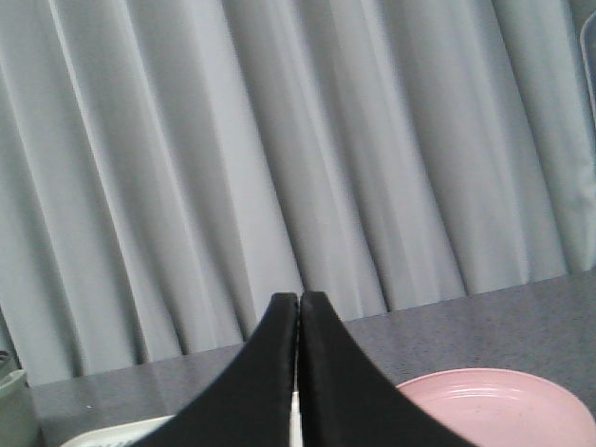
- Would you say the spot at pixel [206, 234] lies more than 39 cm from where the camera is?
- yes
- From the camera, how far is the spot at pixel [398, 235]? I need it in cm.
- around 79.2 cm
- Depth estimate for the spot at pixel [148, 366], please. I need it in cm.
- around 86.3 cm
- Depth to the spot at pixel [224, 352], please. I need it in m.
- around 0.826 m
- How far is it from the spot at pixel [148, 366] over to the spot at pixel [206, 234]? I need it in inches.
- around 10.4 in
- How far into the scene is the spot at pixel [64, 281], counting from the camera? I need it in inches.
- around 34.5 in
